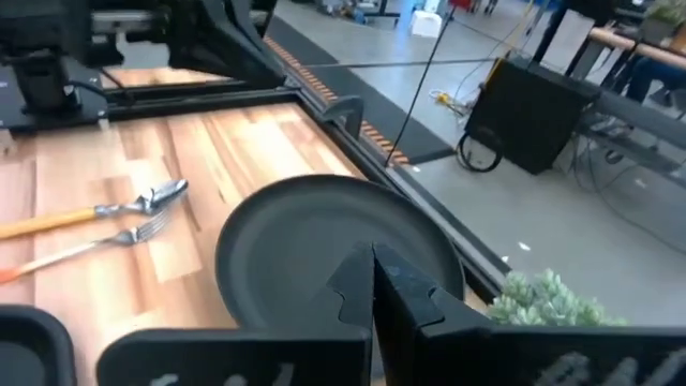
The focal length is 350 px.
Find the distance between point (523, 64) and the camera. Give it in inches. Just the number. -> 81.5
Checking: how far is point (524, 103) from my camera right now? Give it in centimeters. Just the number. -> 205.8
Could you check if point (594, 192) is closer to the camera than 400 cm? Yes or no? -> Yes
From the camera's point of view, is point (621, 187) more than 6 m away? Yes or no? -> No
